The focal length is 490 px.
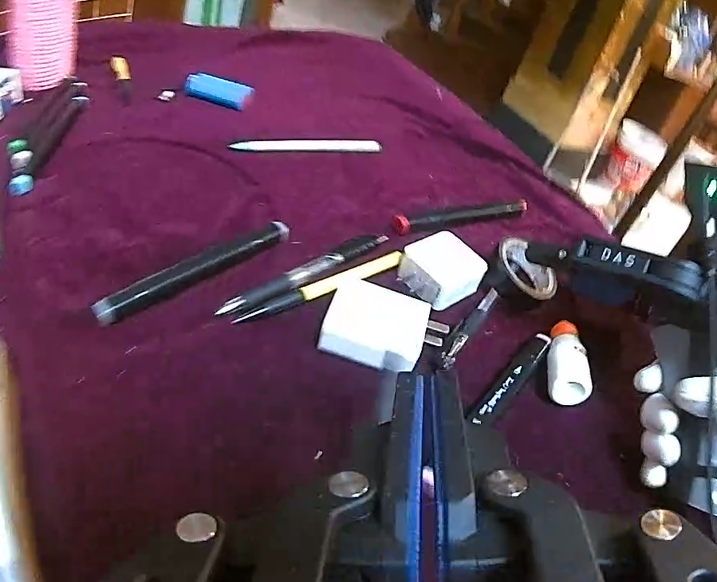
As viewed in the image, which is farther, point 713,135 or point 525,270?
point 713,135

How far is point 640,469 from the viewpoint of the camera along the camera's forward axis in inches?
10.59

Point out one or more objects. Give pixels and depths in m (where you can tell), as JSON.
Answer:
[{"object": "tape roll", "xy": [527, 271]}, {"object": "pink holder", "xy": [41, 27], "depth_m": 0.368}, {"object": "black marker", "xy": [191, 274], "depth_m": 0.298}, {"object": "pink-ended marker", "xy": [510, 381], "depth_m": 0.293}]

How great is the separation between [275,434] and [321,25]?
11.518ft

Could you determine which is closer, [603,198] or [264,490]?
[264,490]

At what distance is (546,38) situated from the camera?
2.008 m

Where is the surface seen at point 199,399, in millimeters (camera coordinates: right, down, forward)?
(-86, 59, 251)

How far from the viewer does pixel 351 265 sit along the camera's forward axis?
1.149ft

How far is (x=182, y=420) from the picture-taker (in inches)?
9.40

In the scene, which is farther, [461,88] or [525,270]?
[461,88]

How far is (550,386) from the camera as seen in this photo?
29.4 cm

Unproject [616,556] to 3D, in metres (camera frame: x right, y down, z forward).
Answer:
(0.039, 0.043, 0.061)

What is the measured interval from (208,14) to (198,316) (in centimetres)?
130.8

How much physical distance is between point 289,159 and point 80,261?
21.5 cm

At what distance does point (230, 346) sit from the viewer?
0.921 ft

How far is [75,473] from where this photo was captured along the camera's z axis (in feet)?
0.657

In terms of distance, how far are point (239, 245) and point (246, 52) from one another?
39.9cm

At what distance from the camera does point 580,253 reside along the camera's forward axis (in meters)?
0.284
